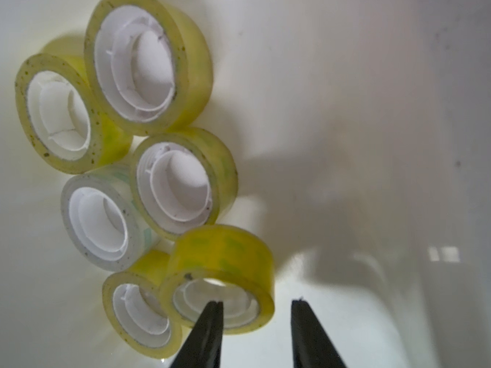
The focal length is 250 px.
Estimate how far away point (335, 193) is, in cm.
9.5
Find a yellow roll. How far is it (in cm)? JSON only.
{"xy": [221, 262], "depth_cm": 8.0}
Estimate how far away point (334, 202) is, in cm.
9.6
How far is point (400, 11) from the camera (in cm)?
7.5
